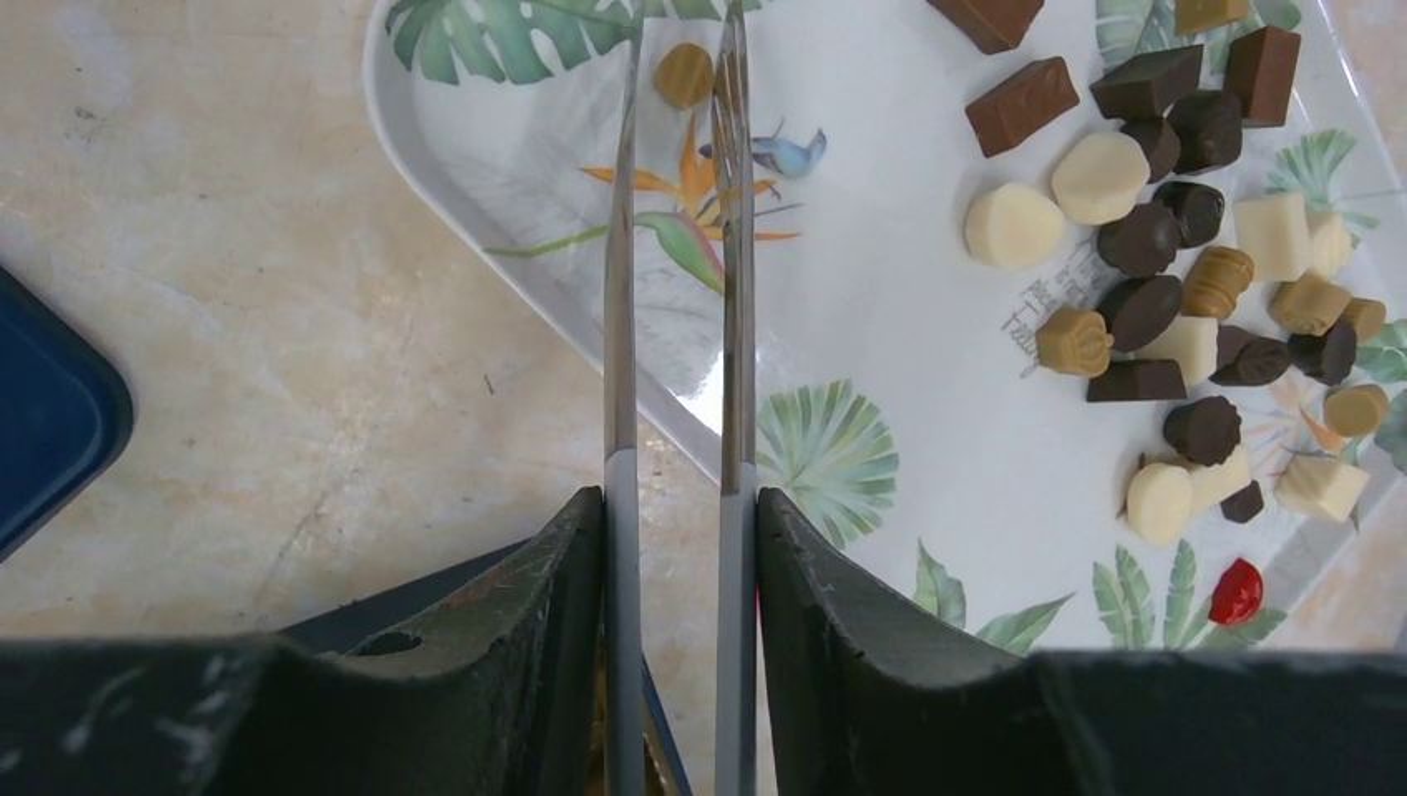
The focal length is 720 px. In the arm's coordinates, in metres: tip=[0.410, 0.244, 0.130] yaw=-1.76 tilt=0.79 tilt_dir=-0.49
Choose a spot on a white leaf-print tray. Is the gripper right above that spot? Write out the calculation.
White leaf-print tray: at (939, 448)
Where the gripper would land: (600, 425)
Offset right in the image ~ 0.135 m
Offset up in the image ~ -0.014 m
Image right, in the arm's axes = (cos(yaw), sin(yaw)) = (cos(-1.76), sin(-1.76)) = (-0.188, -0.982)
Image up, in the arm's axes = (-sin(yaw), cos(yaw)) = (0.982, -0.188)
Move = offset right * image right + offset up * image up = 0.135 * (-0.188, -0.982) + (-0.014) * (0.982, -0.188) = (-0.039, -0.130) m
New position = tip + move = (0.410, 0.244) + (-0.039, -0.130) = (0.371, 0.114) m
Length of the move = sqrt((-0.039)**2 + (-0.130)**2) = 0.136 m
Lined up (within 0.02 m)? 0.136 >= 0.02, so no
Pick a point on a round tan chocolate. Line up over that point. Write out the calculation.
Round tan chocolate: at (686, 67)
Where the gripper would land: (600, 425)
Offset right in the image ~ 0.026 m
Offset up in the image ~ 0.117 m
Image right, in the arm's axes = (cos(yaw), sin(yaw)) = (cos(-1.76), sin(-1.76)) = (-0.188, -0.982)
Image up, in the arm's axes = (-sin(yaw), cos(yaw)) = (0.982, -0.188)
Move = offset right * image right + offset up * image up = 0.026 * (-0.188, -0.982) + 0.117 * (0.982, -0.188) = (0.110, -0.048) m
New position = tip + move = (0.410, 0.244) + (0.110, -0.048) = (0.520, 0.196) m
Length of the move = sqrt(0.110**2 + (-0.048)**2) = 0.120 m
Lined up to begin with (within 0.02 m)? 0.120 >= 0.02, so no
